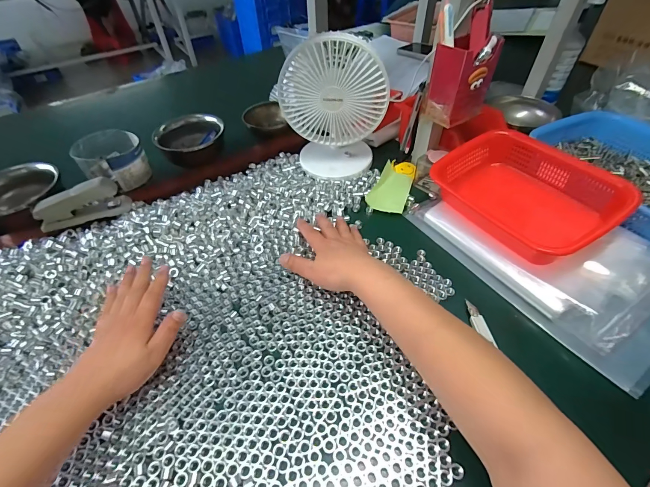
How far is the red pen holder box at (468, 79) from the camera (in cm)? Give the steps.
Endpoints: (467, 37), (437, 124)
Physical size ≈ 12.5 cm
Size in pixels = √((467 - 437)² + (124 - 37)²) = 92 px
Focal length ≈ 320 px
Depth = focal length · physical size / size in pixels = 320 · 12.5 / 92 = 43.5 cm
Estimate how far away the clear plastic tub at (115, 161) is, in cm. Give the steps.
Endpoints: (70, 156), (146, 156)
Physical size ≈ 13.1 cm
Size in pixels = 146 - 70 = 76 px
Depth = focal length · physical size / size in pixels = 320 · 13.1 / 76 = 55.2 cm
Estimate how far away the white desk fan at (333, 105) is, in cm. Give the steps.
Endpoints: (333, 32), (333, 179)
Physical size ≈ 23.8 cm
Size in pixels = 179 - 32 = 147 px
Depth = focal length · physical size / size in pixels = 320 · 23.8 / 147 = 51.8 cm
